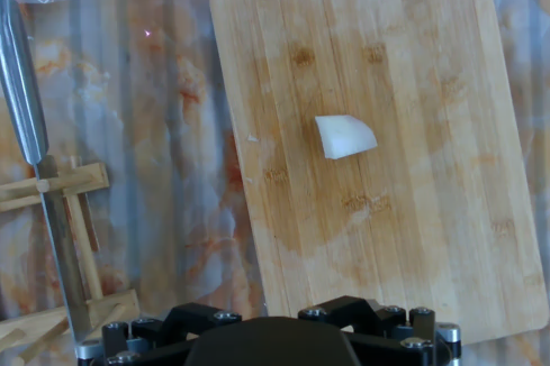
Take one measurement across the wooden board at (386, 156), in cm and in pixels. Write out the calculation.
Physical size: about 23.1 cm
Edge pixels: (244, 183), (517, 133)
Apparent size = sqrt((517 - 244)^2 + (183 - 133)^2) = 278 px
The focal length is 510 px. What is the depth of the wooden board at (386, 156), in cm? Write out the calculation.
Distance = focal length * physical size / apparent size = 510 * 23.1 / 278 = 42.4 cm
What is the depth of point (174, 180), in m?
0.43
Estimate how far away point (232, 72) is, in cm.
41.9
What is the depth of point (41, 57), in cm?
43.0
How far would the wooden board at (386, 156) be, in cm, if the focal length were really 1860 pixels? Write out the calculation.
Distance = focal length * physical size / apparent size = 1860 * 23.1 / 278 = 154.6 cm
